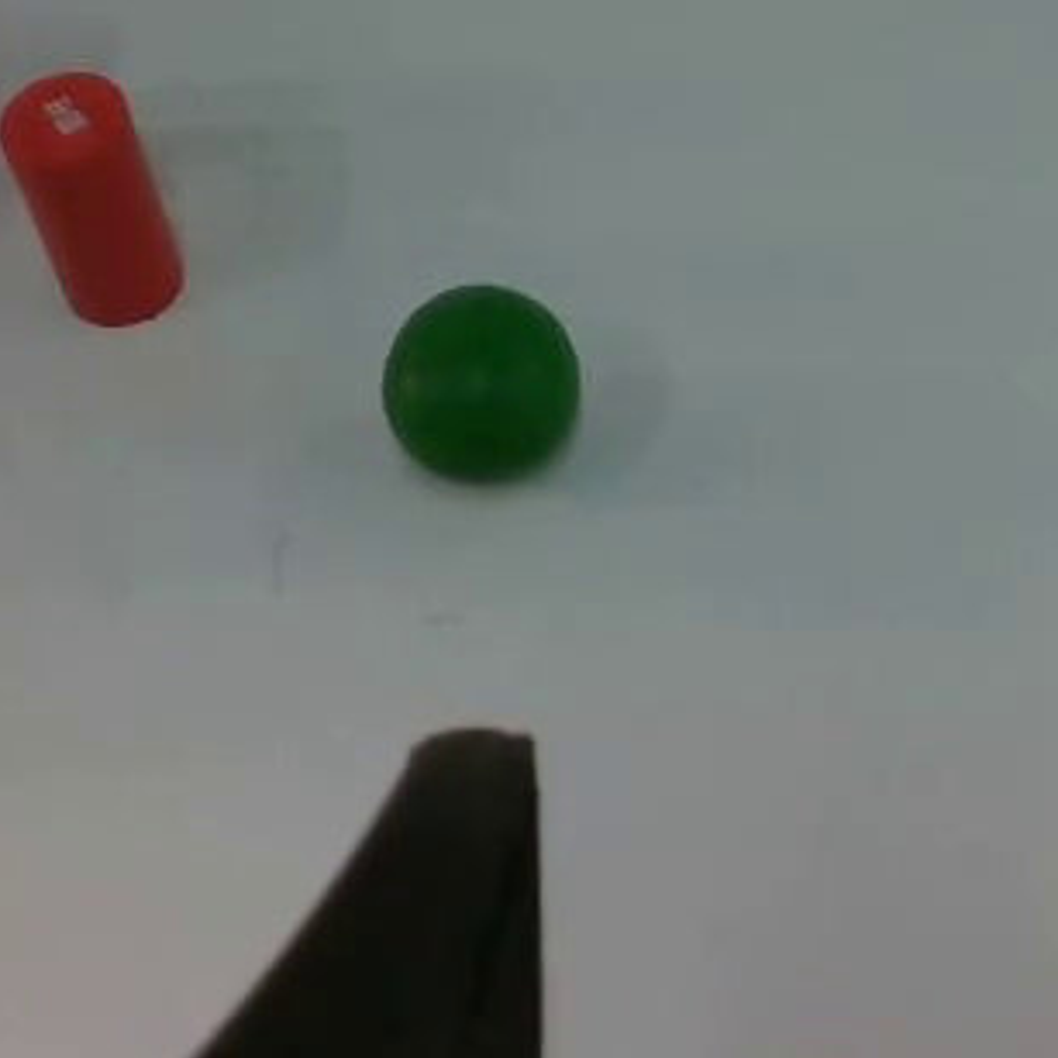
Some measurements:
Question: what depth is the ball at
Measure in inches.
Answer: Approximately 17.6 in.

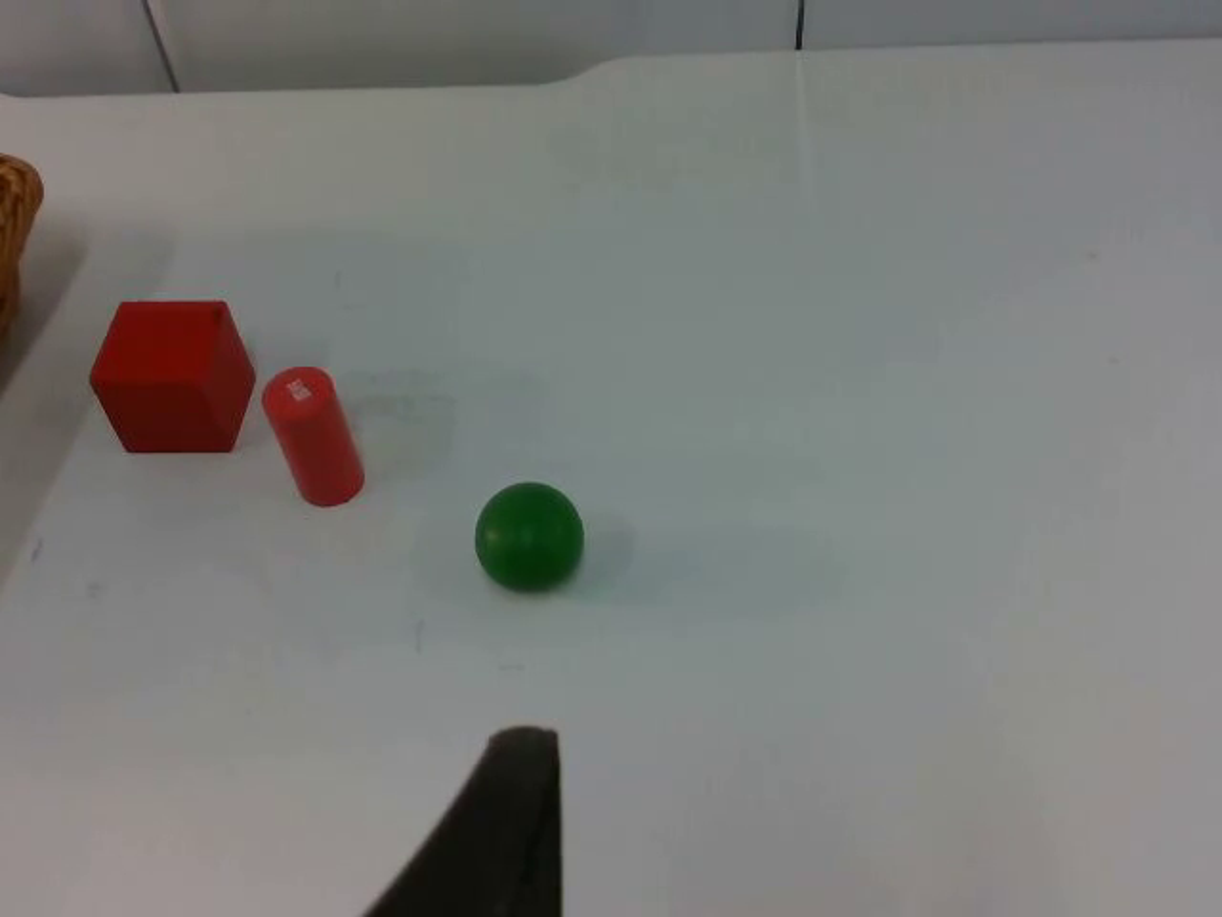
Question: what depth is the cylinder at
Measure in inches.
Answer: Approximately 18.5 in.

